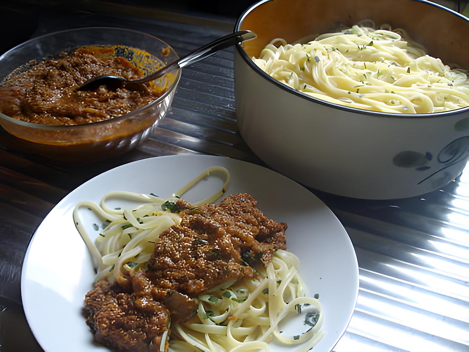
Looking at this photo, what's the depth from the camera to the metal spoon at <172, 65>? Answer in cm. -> 64.6
